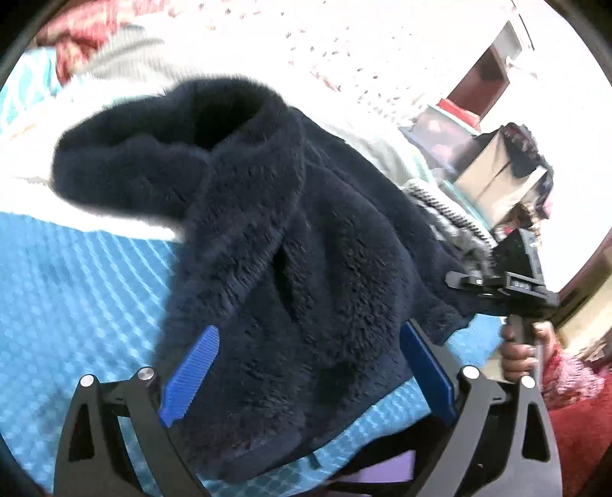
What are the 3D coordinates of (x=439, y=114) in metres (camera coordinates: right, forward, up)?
(0.908, 1.189, 0.988)

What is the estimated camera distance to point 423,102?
50.77 inches

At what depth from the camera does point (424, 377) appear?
0.256 ft

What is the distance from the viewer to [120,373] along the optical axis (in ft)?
0.308

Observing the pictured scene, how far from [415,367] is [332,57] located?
154.9 cm

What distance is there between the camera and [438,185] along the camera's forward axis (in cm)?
114.2

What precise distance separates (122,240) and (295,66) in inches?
32.15

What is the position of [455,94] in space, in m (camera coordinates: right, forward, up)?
(1.185, 1.232, 1.302)

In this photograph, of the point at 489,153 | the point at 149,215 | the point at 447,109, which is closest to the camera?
the point at 149,215

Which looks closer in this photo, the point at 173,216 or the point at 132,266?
the point at 132,266

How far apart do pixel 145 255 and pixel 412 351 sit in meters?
0.192

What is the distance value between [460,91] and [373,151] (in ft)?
4.713

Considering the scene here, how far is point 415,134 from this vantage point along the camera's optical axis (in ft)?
4.497

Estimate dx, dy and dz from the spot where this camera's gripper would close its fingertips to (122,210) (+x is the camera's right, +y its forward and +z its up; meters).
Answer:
(-0.168, 0.033, 0.079)

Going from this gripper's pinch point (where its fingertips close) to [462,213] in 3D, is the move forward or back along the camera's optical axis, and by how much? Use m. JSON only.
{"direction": "forward", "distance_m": 0.458}

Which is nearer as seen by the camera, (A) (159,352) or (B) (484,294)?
(A) (159,352)

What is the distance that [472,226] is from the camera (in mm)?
576

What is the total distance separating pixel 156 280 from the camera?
5.86 inches

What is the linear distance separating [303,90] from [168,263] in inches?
27.05

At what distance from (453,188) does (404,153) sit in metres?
0.456

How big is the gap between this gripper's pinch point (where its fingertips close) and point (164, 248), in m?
0.131

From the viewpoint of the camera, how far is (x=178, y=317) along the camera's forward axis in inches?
5.34

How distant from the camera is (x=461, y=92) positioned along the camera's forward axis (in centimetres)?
120.0

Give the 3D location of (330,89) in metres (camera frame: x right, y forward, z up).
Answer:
(0.086, 0.678, 0.606)

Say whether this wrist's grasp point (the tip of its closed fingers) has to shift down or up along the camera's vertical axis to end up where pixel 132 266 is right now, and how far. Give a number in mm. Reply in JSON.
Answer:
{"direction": "up", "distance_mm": 29}

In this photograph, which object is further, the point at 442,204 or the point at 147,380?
the point at 442,204

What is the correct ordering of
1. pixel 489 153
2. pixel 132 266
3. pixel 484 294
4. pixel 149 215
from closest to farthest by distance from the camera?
pixel 132 266
pixel 149 215
pixel 484 294
pixel 489 153
